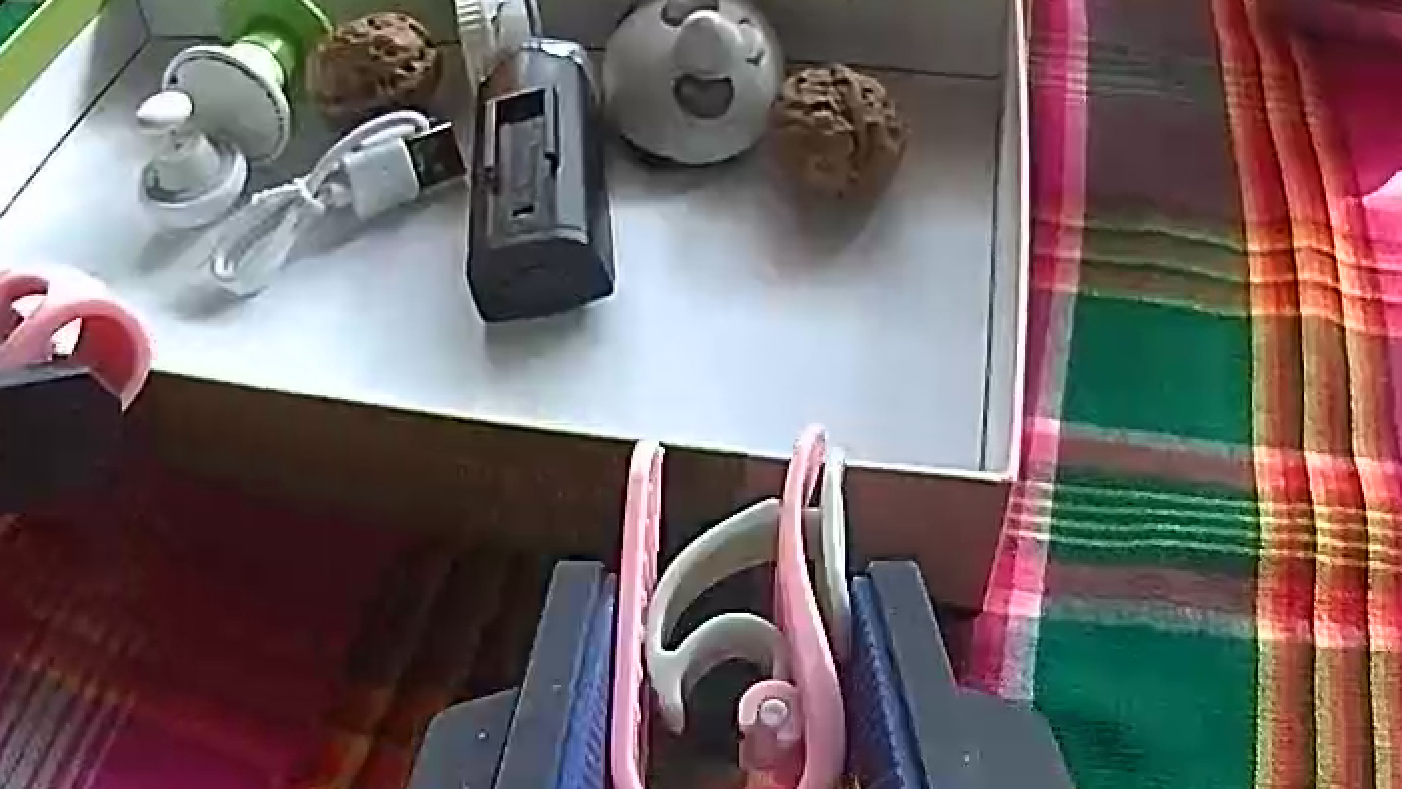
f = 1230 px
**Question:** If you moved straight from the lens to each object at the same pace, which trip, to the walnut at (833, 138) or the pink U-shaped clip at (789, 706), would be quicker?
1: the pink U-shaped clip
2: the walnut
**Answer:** 1

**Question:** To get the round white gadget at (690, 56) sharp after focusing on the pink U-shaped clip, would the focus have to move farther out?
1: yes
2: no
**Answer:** 1

